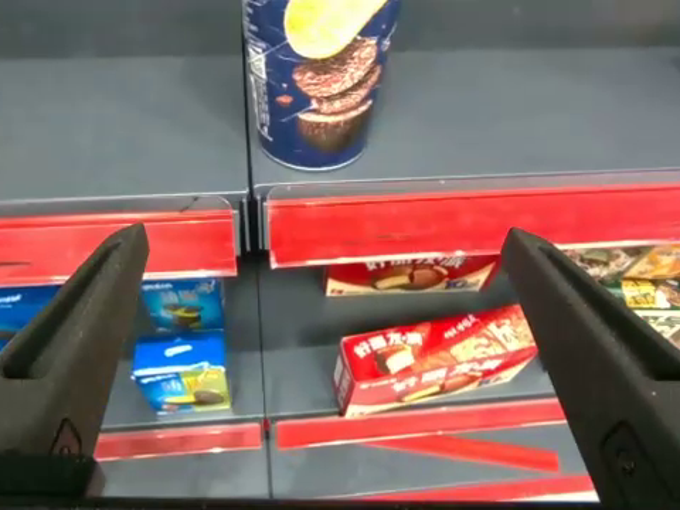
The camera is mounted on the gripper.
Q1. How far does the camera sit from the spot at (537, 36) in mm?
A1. Approx. 355 millimeters

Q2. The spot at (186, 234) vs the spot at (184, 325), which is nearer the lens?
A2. The spot at (186, 234)

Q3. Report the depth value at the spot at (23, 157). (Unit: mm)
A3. Approx. 251 millimeters

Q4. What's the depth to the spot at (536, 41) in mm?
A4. Approx. 351 millimeters

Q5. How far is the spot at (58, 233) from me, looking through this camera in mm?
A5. Approx. 235 millimeters

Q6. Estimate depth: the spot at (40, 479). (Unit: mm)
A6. Approx. 57 millimeters

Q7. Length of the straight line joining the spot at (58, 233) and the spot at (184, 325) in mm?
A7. Approx. 325 millimeters

